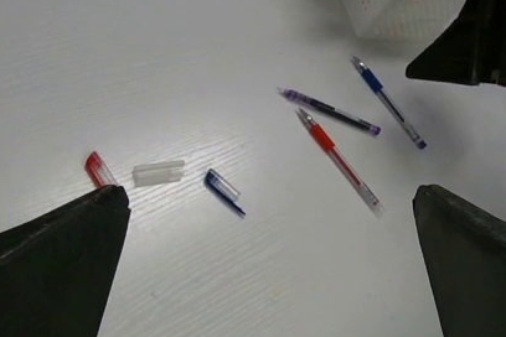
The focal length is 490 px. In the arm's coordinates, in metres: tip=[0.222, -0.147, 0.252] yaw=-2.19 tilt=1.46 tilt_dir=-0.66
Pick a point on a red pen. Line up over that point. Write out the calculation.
Red pen: pixel (305, 118)
Going straight down, the gripper lands at: (142, 335)
Gap right in the picture ≈ 0.129 m
Gap up in the picture ≈ 0.219 m
Picture right, in the arm's axes = (cos(yaw), sin(yaw)) = (cos(-2.19), sin(-2.19)) = (-0.580, -0.814)
Picture up, in the arm's axes = (-sin(yaw), cos(yaw)) = (0.814, -0.580)
Move = gap right * picture right + gap up * picture up = 0.129 * (-0.580, -0.814) + 0.219 * (0.814, -0.580) = (0.103, -0.232) m
New position = tip + move = (0.222, -0.147) + (0.103, -0.232) = (0.325, -0.379) m
Distance to move = sqrt(0.103^2 + (-0.232)^2) = 0.254 m
Lined up before the move (within 0.02 m)? 0.254 >= 0.02, so no
